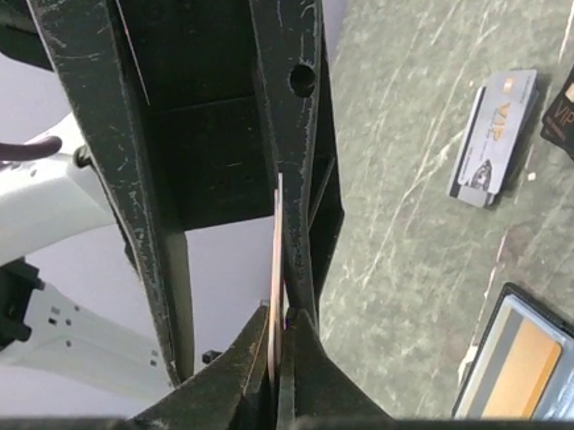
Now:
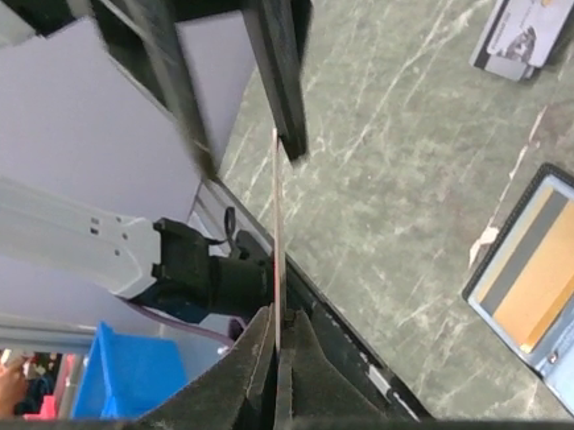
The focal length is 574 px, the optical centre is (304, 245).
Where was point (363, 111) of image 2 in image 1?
[375, 239]
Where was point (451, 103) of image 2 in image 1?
[438, 229]
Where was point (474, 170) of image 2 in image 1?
[458, 292]
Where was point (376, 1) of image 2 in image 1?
[382, 141]
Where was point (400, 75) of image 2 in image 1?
[401, 206]
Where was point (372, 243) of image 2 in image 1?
[385, 364]
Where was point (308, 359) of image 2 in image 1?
on the gripper
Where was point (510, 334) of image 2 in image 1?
out of view
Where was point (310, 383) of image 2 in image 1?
on the gripper
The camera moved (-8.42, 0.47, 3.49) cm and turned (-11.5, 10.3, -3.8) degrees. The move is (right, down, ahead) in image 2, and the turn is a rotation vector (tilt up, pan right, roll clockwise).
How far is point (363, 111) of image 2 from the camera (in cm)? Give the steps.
Same point in image 1: (375, 239)
Lens distortion: small
Corrected for the turn = (375, 239) rotated by (11.5, -10.3, 3.8) degrees = (276, 124)
Shift in x = 276 - 363 = -87 px
Pixels from centre = 276 - 304 = -28 px
Depth = (focal length × move right - pixels from centre × move ahead) / shift = (574 × (-8.42) - (-28) × 3.49) / (-87) = (-4833.08 - (-97.72)) / (-87) = -4735.36 / (-87) = 54.4 cm
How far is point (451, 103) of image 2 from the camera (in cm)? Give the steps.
Same point in image 1: (438, 229)
Lens distortion: small
Corrected for the turn = (438, 229) rotated by (11.5, -10.3, 3.8) degrees = (339, 119)
Shift in x = 339 - 451 = -112 px
Pixels from centre = 339 - 304 = 35 px
Depth = (focal length × move right - pixels from centre × move ahead) / shift = (574 × (-8.42) - 35 × 3.49) / (-112) = (-4833.08 - 122.15) / (-112) = -4955.23 / (-112) = 44.2 cm
